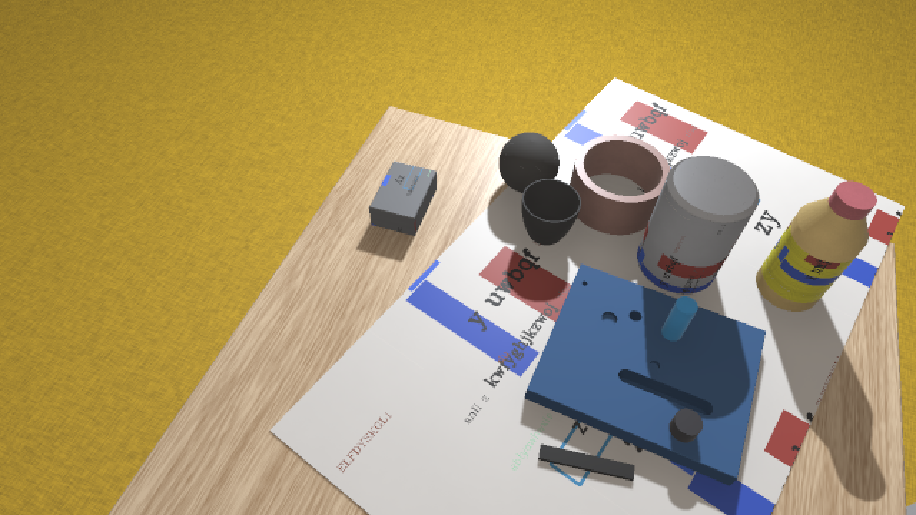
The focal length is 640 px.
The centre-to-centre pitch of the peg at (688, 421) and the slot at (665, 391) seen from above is 0.032 m.
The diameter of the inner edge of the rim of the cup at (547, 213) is 0.052 m.
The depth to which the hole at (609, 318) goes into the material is 0.004 m.
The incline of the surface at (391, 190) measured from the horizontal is 0 deg.
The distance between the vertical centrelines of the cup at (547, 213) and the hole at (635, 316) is 0.127 m.
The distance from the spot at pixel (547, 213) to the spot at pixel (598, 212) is 0.052 m.
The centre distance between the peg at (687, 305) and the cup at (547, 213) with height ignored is 0.156 m.
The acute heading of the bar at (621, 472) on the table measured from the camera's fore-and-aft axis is 79 deg.
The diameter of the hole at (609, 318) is 0.014 m.
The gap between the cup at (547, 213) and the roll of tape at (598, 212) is 0.011 m.
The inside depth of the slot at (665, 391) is 0.016 m.
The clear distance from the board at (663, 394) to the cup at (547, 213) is 0.033 m.
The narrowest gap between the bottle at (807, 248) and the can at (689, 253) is 0.037 m.
